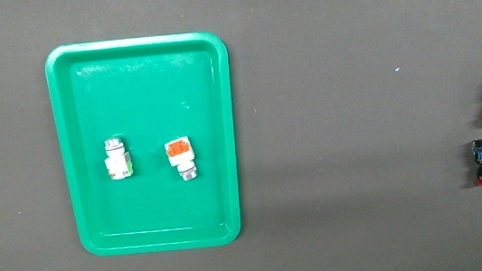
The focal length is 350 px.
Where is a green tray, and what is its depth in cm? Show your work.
Pixel: (154, 90)
Endpoints: (134, 39), (155, 250)
Apparent size = sqrt((155 - 134)^2 + (250 - 39)^2) = 212 px
Physical size ≈ 32.9 cm
Distance from the camera = focal length * physical size / apparent size = 350 * 32.9 / 212 = 54.3 cm
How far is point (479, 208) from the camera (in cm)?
59.7
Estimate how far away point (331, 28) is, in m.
0.52
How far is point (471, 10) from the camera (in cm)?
51.4
